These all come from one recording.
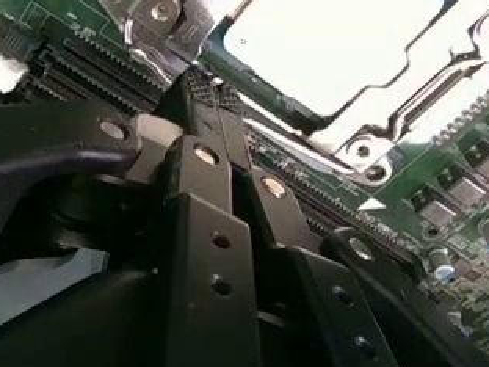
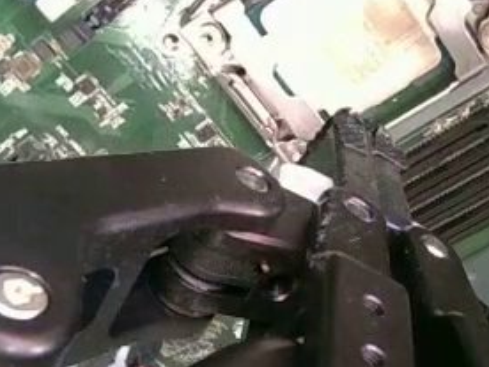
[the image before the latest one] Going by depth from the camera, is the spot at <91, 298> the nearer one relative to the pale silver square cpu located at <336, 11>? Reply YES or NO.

YES

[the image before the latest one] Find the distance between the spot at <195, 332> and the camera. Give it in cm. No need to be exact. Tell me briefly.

7 cm.

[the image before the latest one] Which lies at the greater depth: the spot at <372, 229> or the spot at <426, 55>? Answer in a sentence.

The spot at <372, 229> is more distant.

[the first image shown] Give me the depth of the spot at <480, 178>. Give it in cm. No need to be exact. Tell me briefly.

20 cm, roughly.

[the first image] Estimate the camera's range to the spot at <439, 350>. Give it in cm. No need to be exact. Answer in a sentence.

It's 10 cm away.

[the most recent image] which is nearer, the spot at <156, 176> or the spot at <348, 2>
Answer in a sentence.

The spot at <156, 176> is closer.

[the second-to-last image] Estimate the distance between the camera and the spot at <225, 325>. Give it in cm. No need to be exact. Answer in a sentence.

I'd estimate 8 cm.

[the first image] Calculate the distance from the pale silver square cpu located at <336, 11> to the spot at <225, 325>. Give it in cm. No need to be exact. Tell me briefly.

~10 cm

